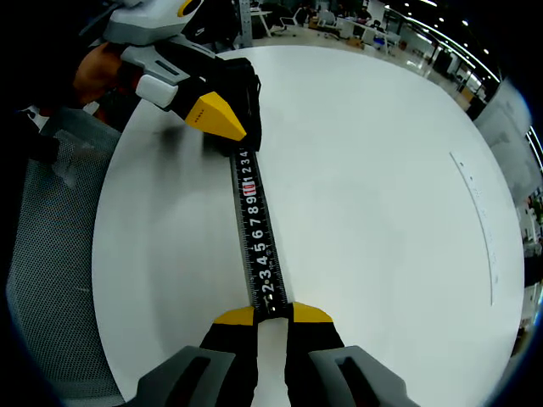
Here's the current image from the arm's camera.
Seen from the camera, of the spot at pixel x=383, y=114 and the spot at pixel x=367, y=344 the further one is the spot at pixel x=383, y=114.
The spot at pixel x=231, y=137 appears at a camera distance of 13 centimeters.
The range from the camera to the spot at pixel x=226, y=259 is 14 centimeters.
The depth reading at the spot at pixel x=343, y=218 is 15 centimeters.
